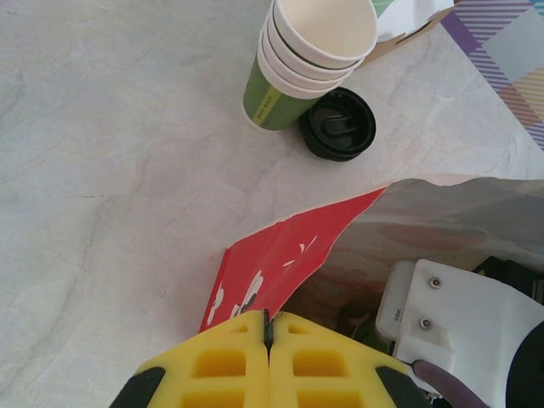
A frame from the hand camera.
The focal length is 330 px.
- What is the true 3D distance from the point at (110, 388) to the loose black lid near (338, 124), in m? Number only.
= 0.36
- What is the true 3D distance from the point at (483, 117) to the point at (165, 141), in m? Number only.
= 0.49
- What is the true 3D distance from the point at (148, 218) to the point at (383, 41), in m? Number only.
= 0.35
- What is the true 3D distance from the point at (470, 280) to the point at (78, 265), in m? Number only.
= 0.30
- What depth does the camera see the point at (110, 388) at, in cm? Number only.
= 28
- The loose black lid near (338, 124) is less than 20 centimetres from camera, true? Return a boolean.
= False
